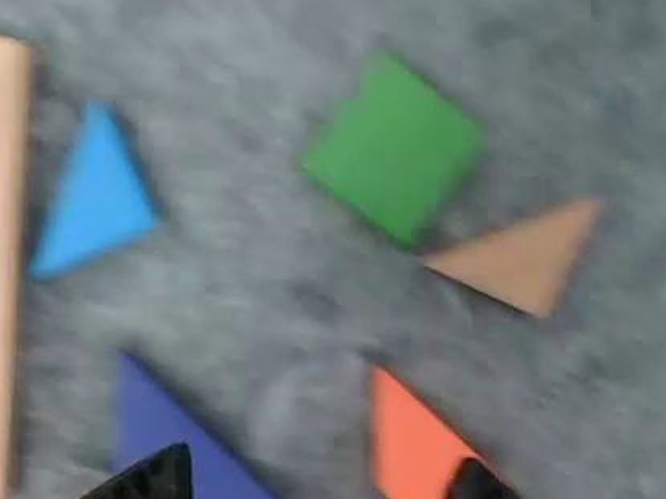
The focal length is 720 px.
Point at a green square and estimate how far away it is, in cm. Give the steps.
Position in the image: (392, 145)
Edges: (352, 208), (436, 92)
Apparent span = sqrt((436 - 352)^2 + (208 - 92)^2) = 143 px
True span: about 3.7 cm
Depth = focal length * true span / apparent span = 720 * 3.7 / 143 = 18.6 cm
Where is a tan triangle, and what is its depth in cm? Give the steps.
Position in the image: (522, 257)
Edges: (508, 227), (542, 316)
Apparent span = sqrt((542 - 508)^2 + (316 - 227)^2) = 95 px
True span: about 2.7 cm
Depth = focal length * true span / apparent span = 720 * 2.7 / 95 = 20.5 cm
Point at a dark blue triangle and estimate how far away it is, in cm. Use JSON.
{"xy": [217, 488], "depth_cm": 20.1}
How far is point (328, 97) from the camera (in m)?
0.197
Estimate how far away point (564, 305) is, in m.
0.207
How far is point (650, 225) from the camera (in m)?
0.205
